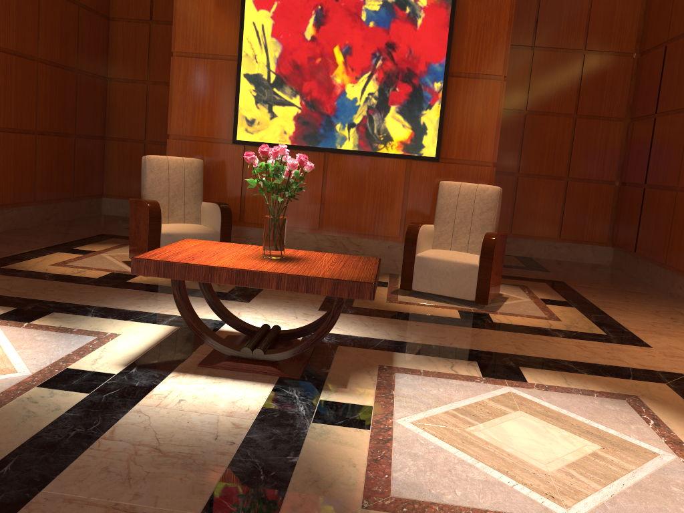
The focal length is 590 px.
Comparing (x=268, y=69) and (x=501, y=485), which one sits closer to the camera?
(x=501, y=485)

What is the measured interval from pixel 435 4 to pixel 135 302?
3.69 m

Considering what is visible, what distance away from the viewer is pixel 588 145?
7562mm

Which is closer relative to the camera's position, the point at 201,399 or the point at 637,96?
the point at 201,399

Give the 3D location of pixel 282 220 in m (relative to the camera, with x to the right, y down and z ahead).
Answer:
(-0.31, -0.06, 3.08)

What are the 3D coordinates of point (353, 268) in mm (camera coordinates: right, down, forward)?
(60, 184, 3015)

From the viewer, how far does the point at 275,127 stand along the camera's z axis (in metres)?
5.69

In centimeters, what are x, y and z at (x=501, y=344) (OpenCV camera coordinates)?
(102, 71, 378)

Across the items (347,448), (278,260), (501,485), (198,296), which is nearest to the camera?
(501,485)

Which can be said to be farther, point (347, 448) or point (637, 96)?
point (637, 96)

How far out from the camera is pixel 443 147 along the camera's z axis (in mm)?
5610

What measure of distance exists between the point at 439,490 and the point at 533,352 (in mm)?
1869

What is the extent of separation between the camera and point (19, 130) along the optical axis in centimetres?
640

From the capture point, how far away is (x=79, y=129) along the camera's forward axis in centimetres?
755

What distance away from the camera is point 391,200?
572 cm

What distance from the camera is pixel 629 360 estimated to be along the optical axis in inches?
145

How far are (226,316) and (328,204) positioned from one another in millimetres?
2625

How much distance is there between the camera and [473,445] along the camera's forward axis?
2358mm

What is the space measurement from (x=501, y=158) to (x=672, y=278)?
2542 millimetres

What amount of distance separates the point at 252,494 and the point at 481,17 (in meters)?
4.79

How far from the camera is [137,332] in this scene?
3.39 meters

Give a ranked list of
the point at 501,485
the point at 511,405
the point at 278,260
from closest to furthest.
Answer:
the point at 501,485
the point at 511,405
the point at 278,260

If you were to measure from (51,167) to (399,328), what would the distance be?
511 centimetres
